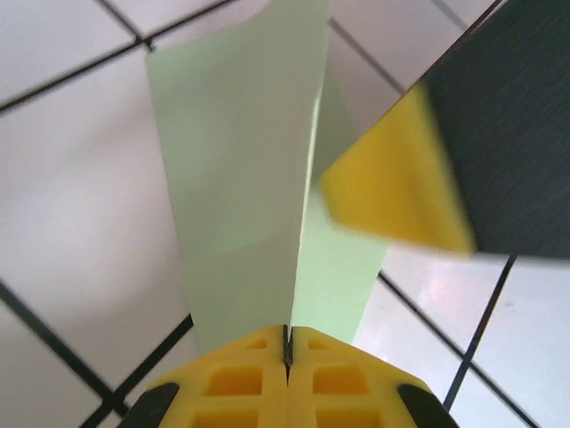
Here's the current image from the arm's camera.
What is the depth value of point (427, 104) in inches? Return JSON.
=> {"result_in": 2.5}
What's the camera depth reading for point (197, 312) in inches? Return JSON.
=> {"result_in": 4.9}
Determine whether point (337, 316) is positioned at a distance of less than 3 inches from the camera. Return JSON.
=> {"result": false}
